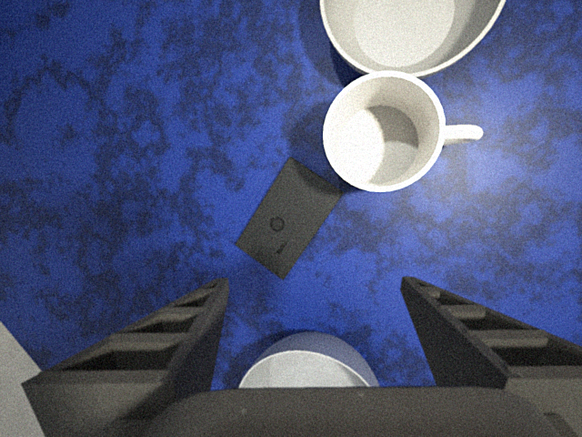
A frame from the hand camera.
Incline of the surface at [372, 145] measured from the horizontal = 0 deg
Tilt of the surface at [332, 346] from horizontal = 83 deg
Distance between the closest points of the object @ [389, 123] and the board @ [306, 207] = 1.7 cm
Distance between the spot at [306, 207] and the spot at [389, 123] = 12.3 cm
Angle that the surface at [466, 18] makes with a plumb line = 37 deg
